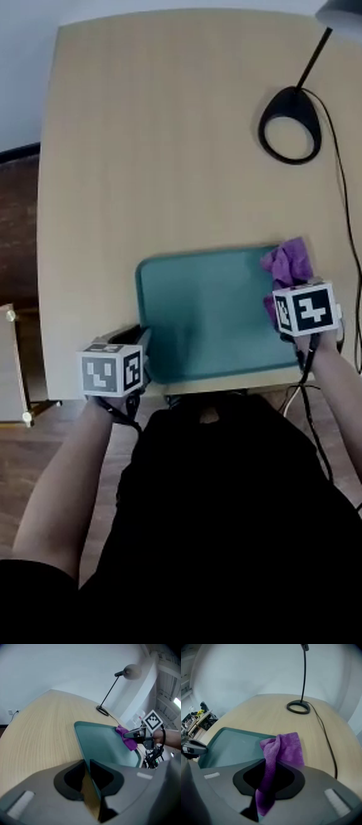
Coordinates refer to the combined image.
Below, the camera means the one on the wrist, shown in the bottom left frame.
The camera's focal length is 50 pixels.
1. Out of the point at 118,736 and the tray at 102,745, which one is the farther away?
The point at 118,736.
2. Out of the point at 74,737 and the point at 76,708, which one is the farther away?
The point at 76,708.
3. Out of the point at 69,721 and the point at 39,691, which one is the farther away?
The point at 39,691.
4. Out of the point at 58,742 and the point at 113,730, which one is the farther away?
The point at 113,730.
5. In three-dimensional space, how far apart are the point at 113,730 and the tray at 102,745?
6.1 inches.
